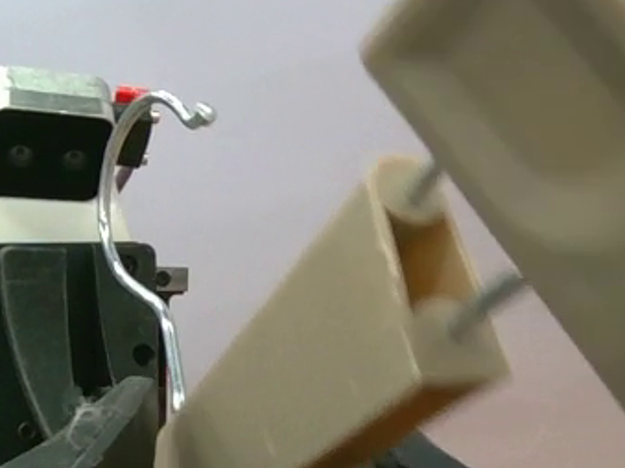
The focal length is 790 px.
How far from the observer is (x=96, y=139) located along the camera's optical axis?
0.27 metres

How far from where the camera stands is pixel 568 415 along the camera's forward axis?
29.32 inches

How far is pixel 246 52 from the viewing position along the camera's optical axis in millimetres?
685

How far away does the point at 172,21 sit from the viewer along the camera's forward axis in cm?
68.3

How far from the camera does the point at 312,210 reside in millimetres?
711

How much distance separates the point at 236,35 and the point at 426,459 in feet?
2.03

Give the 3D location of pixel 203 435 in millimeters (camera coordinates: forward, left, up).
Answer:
(132, 19, -34)

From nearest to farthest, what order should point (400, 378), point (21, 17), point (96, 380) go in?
1. point (400, 378)
2. point (96, 380)
3. point (21, 17)

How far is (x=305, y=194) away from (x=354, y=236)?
62.2 centimetres

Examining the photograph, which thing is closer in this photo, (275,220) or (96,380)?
(96,380)

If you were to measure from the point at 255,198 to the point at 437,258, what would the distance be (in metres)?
0.63

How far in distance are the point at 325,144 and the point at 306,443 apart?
2.006 feet

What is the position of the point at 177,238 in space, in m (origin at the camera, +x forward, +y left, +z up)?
(0.722, 0.123, -0.005)

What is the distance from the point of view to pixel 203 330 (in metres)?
0.74

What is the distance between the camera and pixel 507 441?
0.75 meters

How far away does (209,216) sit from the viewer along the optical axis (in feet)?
2.35

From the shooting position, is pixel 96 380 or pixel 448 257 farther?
pixel 96 380

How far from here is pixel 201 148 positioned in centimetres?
70.5

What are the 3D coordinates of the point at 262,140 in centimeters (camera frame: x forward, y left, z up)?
(70.0, 4.4, 8.0)

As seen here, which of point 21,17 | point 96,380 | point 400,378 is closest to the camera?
point 400,378

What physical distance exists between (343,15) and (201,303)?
0.28 meters

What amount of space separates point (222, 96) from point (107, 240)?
0.44m

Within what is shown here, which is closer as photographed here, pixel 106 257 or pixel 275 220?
pixel 106 257
